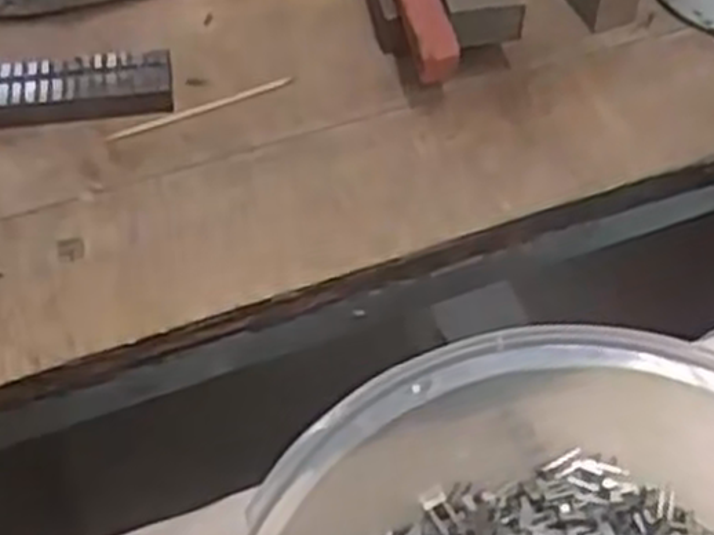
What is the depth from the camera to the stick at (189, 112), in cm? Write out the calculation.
Edges: (105, 139), (292, 80)
True size parallel to the image plane ≈ 6.0 cm
Size in pixels = √((292 − 105)² + (139 − 80)²) = 196 px
Focal length ≈ 1090 px
Depth = focal length × true size / size in pixels = 1090 × 6.0 / 196 = 33.4 cm
